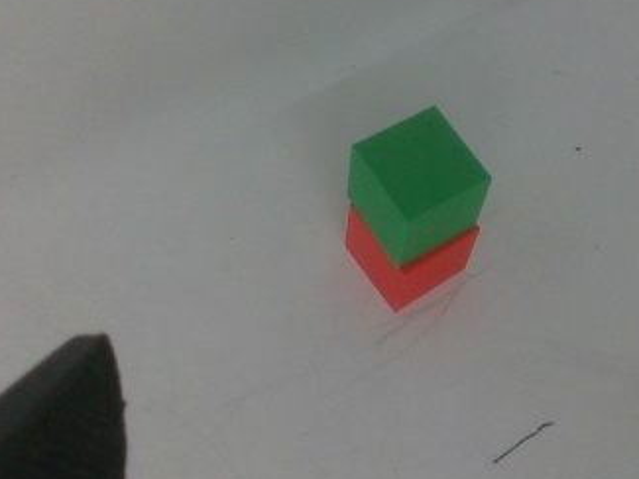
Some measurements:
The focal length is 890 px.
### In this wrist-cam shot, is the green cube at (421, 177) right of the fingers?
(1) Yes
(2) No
1

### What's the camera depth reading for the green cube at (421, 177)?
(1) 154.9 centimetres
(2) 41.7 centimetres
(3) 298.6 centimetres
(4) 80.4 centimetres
2

